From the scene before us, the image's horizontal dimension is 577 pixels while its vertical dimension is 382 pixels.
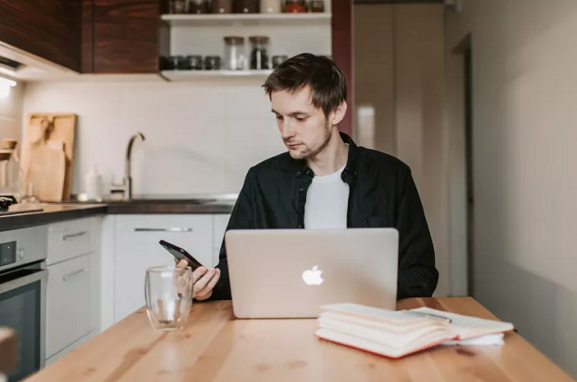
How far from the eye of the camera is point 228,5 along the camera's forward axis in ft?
10.8

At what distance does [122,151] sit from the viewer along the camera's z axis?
11.4 ft

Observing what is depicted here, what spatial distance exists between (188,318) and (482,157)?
2.77 metres

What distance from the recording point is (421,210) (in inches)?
75.2

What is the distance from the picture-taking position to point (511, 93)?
2.99 metres

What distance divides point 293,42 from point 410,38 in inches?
80.8

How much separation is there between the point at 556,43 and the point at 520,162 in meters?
0.67

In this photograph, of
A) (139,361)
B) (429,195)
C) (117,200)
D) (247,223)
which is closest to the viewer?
(139,361)

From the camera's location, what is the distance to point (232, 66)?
10.8 ft

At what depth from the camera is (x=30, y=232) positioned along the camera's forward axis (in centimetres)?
236

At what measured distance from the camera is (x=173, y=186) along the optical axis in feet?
11.4

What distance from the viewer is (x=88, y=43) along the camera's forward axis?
3254 millimetres

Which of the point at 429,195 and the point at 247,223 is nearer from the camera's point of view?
the point at 247,223

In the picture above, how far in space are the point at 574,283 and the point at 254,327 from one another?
1.58m

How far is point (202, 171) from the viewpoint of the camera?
346 cm

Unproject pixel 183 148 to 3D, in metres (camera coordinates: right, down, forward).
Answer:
(-0.62, -0.25, 3.47)

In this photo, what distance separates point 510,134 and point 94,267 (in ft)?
7.19

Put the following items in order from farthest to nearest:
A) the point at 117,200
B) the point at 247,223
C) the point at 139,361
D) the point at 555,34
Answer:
the point at 117,200 → the point at 555,34 → the point at 247,223 → the point at 139,361

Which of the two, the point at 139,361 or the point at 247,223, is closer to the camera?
the point at 139,361

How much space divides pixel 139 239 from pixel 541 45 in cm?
207

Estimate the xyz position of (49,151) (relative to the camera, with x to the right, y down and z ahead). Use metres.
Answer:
(-1.36, -0.23, 3.38)

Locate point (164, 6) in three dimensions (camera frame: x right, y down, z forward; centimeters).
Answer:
(-70, -104, 335)

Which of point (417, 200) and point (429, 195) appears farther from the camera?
point (429, 195)
